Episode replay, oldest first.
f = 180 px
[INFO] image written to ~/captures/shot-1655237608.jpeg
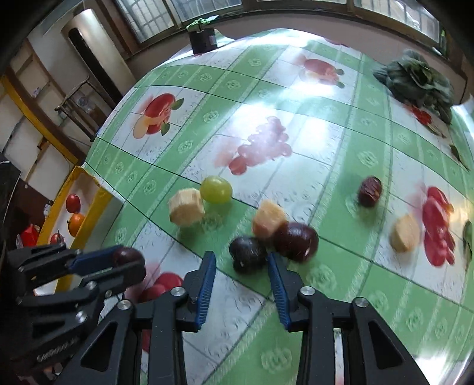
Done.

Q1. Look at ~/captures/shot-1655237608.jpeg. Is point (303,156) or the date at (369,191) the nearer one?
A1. The date at (369,191) is closer to the camera.

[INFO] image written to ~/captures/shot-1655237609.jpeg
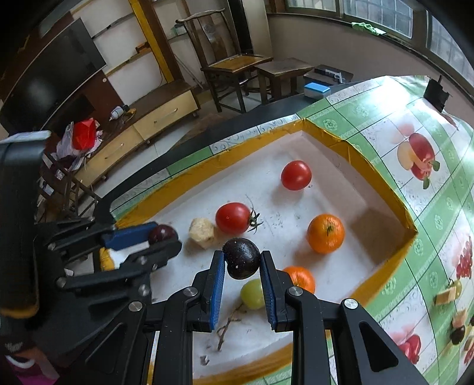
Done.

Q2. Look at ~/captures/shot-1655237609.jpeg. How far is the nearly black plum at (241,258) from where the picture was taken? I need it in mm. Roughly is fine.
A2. Somewhere near 113 millimetres.

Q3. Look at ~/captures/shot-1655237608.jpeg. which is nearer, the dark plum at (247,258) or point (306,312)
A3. point (306,312)

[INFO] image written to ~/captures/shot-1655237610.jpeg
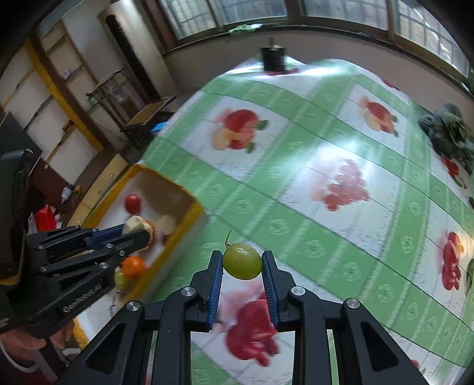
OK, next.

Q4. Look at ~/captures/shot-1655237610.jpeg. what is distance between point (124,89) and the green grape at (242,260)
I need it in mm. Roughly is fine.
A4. Somewhere around 1852 millimetres.

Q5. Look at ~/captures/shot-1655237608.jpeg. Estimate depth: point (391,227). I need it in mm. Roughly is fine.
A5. The camera is 114 millimetres from point (391,227).

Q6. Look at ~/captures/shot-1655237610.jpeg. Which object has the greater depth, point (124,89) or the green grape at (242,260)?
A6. Point (124,89).

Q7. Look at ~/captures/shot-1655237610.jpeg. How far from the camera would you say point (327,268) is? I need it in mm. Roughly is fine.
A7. About 169 millimetres from the camera.

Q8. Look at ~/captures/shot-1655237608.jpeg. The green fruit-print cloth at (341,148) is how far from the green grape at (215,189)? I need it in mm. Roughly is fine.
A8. Roughly 132 millimetres.

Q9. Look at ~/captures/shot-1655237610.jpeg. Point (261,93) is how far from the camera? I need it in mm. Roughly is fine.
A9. About 284 millimetres from the camera.

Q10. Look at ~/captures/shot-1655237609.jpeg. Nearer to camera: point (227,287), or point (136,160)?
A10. Pretty sure it's point (227,287).

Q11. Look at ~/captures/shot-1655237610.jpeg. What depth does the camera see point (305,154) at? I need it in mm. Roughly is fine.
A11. The camera is 247 millimetres from point (305,154).

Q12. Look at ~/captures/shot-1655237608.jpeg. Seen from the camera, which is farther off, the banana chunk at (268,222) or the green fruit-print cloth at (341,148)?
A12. That's the green fruit-print cloth.

